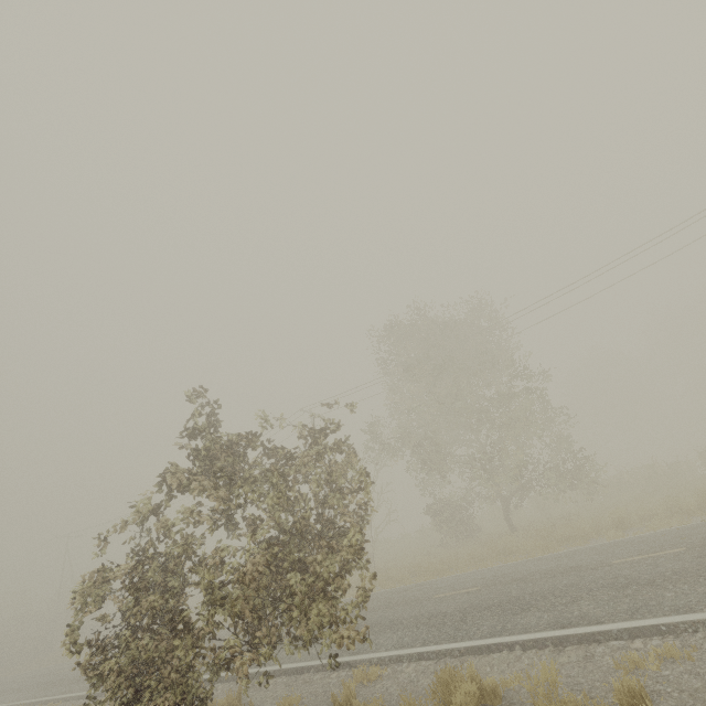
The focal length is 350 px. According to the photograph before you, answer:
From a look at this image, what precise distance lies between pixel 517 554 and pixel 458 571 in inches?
102

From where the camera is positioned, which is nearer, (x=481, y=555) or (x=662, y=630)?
(x=662, y=630)

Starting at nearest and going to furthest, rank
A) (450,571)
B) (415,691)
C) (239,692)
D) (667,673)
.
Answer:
(667,673) < (415,691) < (239,692) < (450,571)

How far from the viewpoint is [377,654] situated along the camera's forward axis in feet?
25.4

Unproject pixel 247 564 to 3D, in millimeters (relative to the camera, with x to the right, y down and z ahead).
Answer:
(-1710, 3429, 5730)

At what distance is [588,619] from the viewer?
6188 millimetres

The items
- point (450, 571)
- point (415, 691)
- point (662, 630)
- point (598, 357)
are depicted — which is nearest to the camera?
point (662, 630)

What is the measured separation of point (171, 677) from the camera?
18.6 feet

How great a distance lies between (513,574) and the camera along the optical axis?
414 inches

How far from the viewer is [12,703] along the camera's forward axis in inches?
624

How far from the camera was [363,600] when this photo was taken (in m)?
6.20

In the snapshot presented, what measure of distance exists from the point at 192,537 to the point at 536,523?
1927 centimetres

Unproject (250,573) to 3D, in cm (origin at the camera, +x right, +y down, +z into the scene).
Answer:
(-164, 353, 566)

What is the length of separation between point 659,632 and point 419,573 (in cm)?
1335

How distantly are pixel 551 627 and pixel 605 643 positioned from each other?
99 centimetres

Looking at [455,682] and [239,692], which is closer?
[455,682]

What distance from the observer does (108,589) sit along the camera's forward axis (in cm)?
619

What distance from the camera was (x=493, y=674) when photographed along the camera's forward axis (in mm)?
5730

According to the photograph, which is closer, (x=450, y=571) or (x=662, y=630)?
(x=662, y=630)
